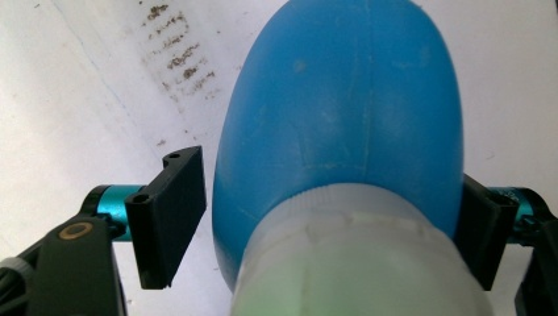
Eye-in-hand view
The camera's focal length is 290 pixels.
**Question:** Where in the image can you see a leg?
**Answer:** not in this picture

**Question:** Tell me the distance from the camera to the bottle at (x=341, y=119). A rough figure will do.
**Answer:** 7 cm

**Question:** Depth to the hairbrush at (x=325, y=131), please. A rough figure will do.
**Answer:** no hairbrush visible

